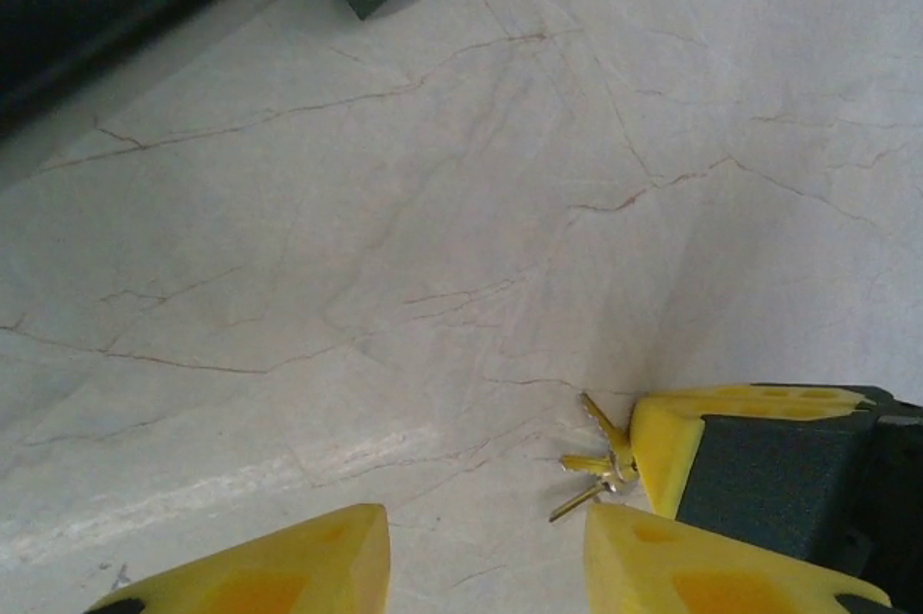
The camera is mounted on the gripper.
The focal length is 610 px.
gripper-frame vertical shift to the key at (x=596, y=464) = 0.056 meters down
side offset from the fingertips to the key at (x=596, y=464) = 0.035 meters to the right
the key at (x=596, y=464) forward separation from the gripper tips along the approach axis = 0.081 meters
